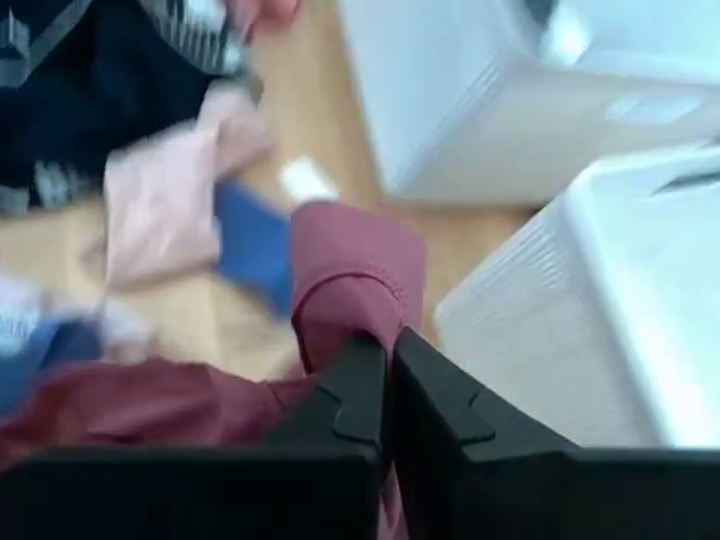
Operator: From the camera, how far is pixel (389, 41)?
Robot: Roughly 43.0 cm
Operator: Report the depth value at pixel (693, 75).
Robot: Roughly 32.1 cm
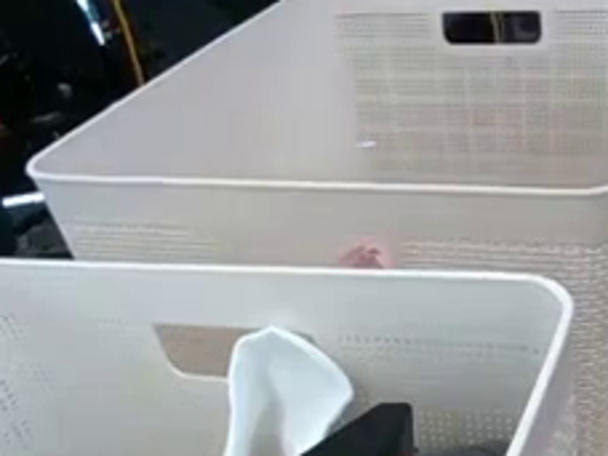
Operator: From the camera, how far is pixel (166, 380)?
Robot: Roughly 38.2 cm
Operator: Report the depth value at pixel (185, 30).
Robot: Roughly 272.0 cm
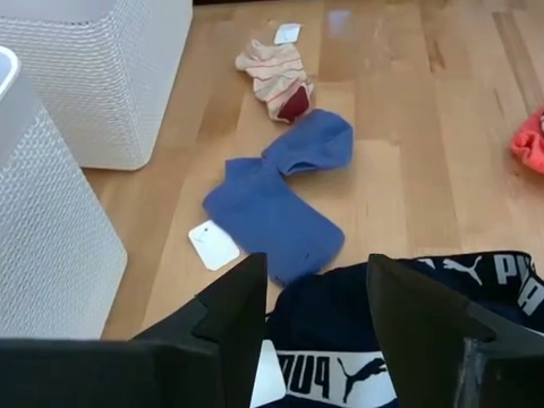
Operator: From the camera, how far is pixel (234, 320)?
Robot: Roughly 6.6 cm
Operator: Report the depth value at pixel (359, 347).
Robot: Roughly 24.7 cm
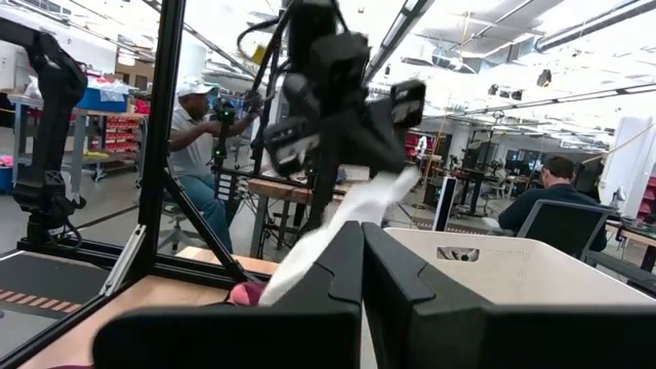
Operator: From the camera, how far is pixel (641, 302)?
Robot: Roughly 39.9 cm
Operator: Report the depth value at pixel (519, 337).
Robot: Roughly 3.4 cm
